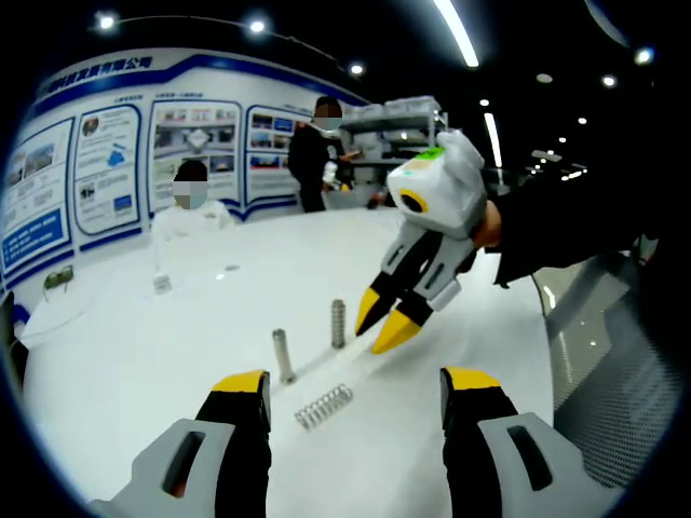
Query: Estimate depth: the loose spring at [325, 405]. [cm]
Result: Approx. 17.0 centimetres
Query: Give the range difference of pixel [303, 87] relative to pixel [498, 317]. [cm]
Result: Approx. 187.5 centimetres
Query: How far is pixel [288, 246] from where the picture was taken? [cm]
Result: Approx. 64.5 centimetres
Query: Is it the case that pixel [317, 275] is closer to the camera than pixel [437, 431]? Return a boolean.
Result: False
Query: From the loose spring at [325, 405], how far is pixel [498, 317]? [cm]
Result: Approx. 28.2 centimetres
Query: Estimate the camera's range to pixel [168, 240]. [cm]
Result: Approx. 91.9 centimetres
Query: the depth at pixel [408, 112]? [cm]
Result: Approx. 203.9 centimetres
